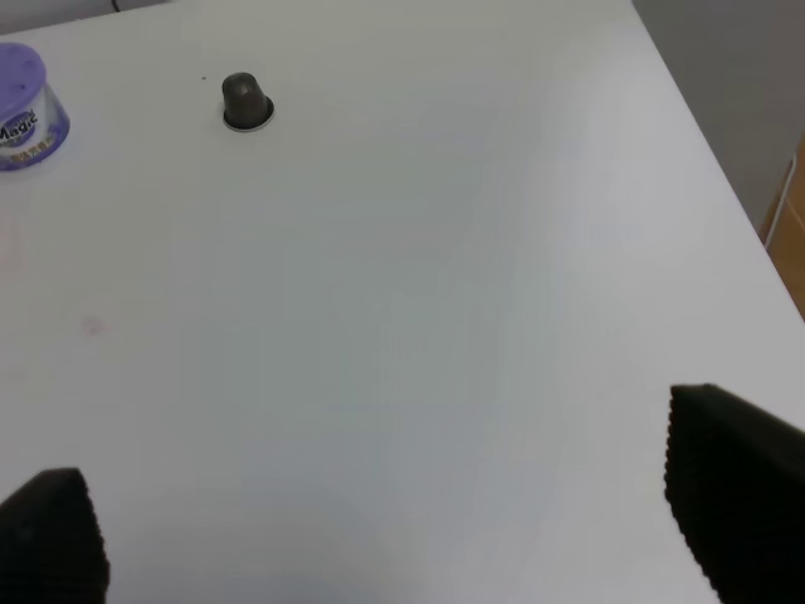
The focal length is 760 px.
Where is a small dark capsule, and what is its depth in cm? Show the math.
Position in the image: (248, 101)
Edges: (246, 73), (249, 129)
Size in the image = sqrt((249 - 246)^2 + (129 - 73)^2) = 56 px
Real size: about 3.9 cm
Distance = focal length * real size / size in the image = 760 * 3.9 / 56 = 52.9 cm
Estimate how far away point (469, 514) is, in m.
0.366
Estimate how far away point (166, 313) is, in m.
0.452
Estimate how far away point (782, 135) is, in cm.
104.4
